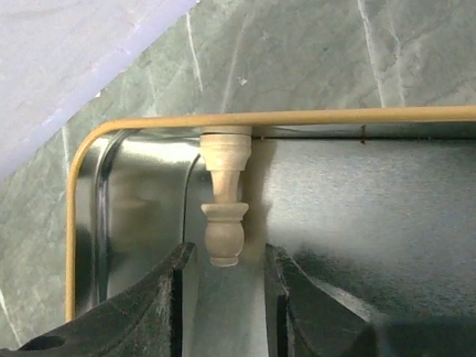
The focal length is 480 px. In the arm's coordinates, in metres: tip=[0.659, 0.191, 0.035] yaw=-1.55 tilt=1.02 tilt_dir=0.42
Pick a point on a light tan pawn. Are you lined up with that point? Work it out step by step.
Light tan pawn: pixel (225, 214)
Where the gripper would land if lowered straight down: (235, 258)
Offset right in the picture ≈ -0.003 m
Offset up in the picture ≈ 0.014 m
Picture right, in the arm's axes = (cos(yaw), sin(yaw)) = (cos(-1.55), sin(-1.55)) = (0.021, -1.000)
Picture up, in the arm's axes = (-sin(yaw), cos(yaw)) = (1.000, 0.021)
Move = offset right * picture right + offset up * picture up = -0.003 * (0.021, -1.000) + 0.014 * (1.000, 0.021) = (0.014, 0.003) m
Goal = tip + move = (0.659, 0.191) + (0.014, 0.003) = (0.673, 0.194) m
Distance to move = sqrt(0.014^2 + 0.003^2) = 0.014 m
Lined up (within 0.02 m)? 0.014 < 0.02, so yes
